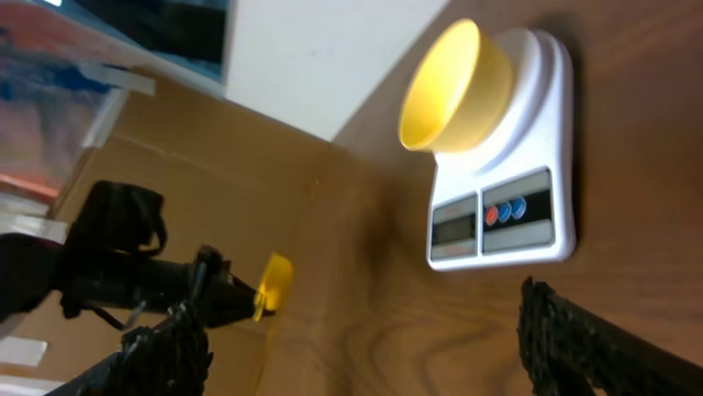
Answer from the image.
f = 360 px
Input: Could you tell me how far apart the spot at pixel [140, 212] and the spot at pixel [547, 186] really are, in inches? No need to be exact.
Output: 15in.
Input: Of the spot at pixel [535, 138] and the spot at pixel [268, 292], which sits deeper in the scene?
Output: The spot at pixel [268, 292].
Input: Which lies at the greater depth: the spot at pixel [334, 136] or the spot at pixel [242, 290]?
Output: The spot at pixel [334, 136].
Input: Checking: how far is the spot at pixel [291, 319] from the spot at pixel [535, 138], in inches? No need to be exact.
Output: 28in.
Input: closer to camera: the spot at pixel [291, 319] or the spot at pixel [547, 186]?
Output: The spot at pixel [547, 186].
